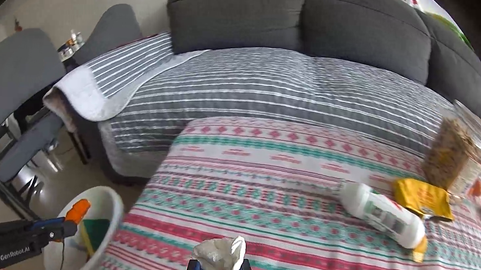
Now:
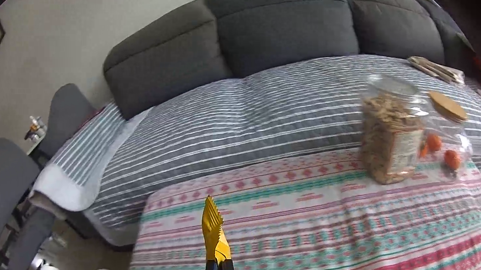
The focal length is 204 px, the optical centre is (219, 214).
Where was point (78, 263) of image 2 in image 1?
[69, 187]
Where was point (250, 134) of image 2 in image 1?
[328, 99]
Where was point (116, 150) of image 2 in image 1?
[160, 72]
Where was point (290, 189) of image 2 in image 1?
[363, 164]
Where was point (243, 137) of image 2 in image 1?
[320, 98]
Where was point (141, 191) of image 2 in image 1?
[179, 115]
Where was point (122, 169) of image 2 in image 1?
[166, 87]
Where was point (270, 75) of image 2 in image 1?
[342, 64]
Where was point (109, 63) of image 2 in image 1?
out of view
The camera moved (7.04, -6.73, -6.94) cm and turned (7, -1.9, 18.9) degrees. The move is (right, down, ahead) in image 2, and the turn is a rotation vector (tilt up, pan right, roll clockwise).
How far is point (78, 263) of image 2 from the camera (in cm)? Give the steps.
Match in image 1: (69, 187)
Lens distortion: too large to triangulate
Depth by eye ≈ 100.1 cm
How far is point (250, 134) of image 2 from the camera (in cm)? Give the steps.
Match in image 1: (328, 99)
Lens distortion: too large to triangulate
Depth by eye ≈ 37.1 cm
